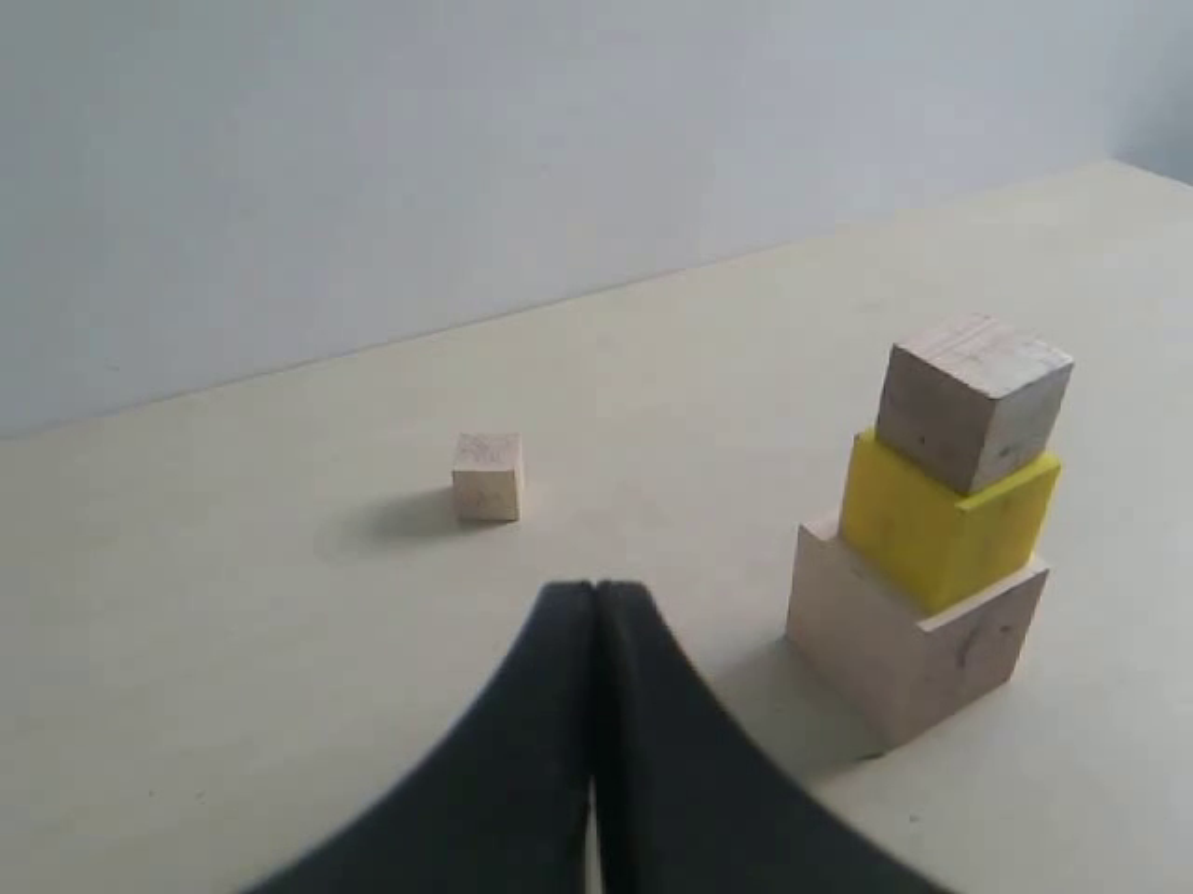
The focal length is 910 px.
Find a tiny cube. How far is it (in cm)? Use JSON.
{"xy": [487, 470], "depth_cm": 55.1}
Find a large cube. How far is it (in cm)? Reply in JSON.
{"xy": [908, 669], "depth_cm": 40.9}
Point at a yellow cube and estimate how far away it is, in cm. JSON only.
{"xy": [938, 541], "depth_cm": 37.9}
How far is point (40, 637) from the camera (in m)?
0.51
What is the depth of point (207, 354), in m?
0.69
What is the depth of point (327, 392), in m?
0.70
